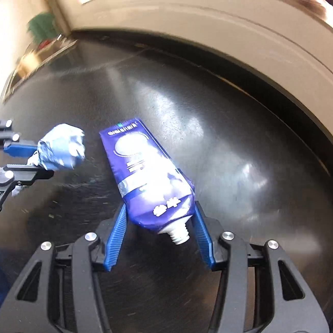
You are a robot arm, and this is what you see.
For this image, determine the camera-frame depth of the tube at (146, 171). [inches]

4.7

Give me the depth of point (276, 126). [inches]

7.0

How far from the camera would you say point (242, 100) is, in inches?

7.8

